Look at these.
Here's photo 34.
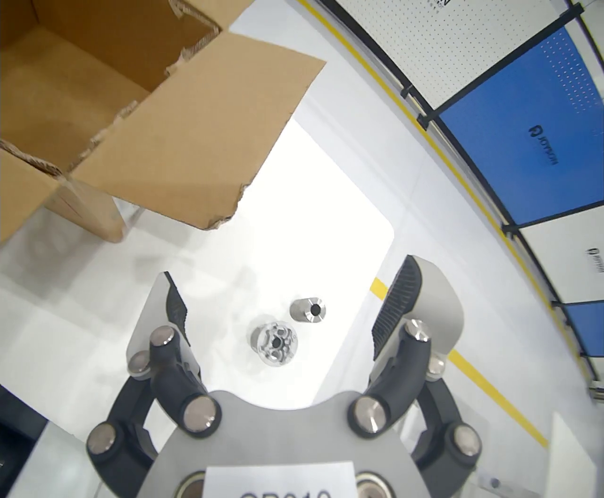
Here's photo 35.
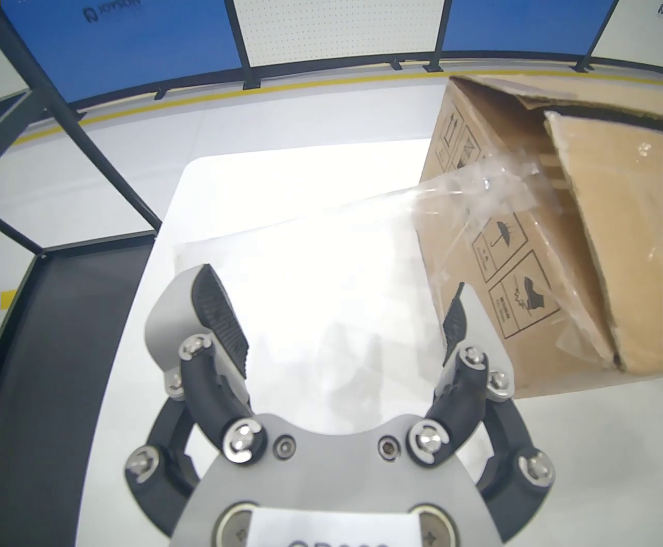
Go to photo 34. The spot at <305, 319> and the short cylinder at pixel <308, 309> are 24mm apart.
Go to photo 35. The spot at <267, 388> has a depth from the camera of 233mm.
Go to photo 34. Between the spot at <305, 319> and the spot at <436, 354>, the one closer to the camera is the spot at <436, 354>.
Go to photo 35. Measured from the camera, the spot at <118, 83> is 1748mm away.
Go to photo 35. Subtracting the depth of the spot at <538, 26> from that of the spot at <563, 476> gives -1482mm.
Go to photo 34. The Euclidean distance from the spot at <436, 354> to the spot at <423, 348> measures 9mm.
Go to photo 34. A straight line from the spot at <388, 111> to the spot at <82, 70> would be 1932mm long.
